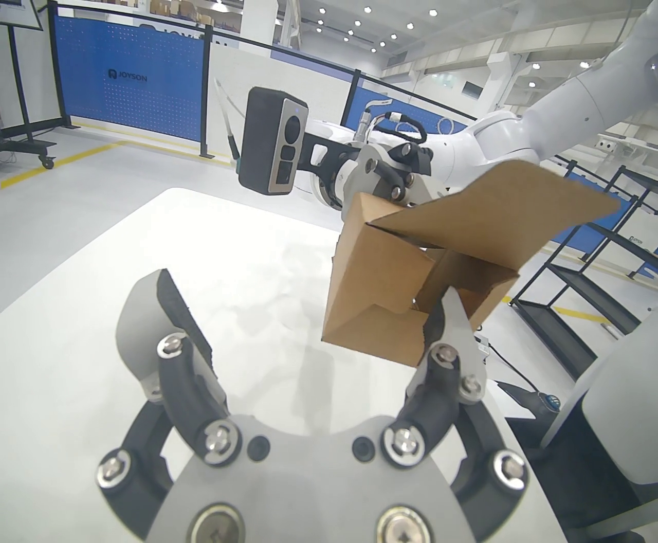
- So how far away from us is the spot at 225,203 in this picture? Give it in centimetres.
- Around 55.3 centimetres
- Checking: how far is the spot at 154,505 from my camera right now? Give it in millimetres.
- Around 56 millimetres
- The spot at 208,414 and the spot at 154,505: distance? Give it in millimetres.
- Around 25 millimetres
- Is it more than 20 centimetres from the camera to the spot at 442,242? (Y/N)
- N
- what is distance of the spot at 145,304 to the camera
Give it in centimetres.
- Around 8.1 centimetres
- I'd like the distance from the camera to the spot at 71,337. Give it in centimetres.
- Around 22.7 centimetres
